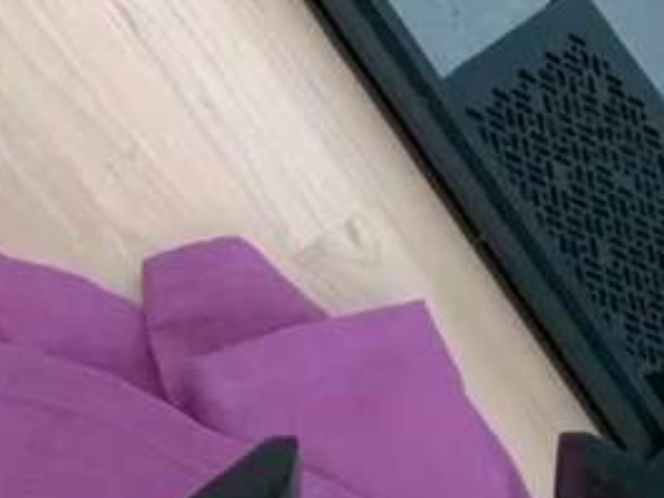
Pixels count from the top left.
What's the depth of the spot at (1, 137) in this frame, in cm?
28.9 centimetres.

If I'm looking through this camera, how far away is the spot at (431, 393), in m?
0.274 metres.

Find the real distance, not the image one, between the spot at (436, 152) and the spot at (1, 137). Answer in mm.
157 millimetres.

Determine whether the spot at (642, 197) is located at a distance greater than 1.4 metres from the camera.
No.

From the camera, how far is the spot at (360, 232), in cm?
31.1 centimetres.

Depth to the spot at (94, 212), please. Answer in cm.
29.0 centimetres.

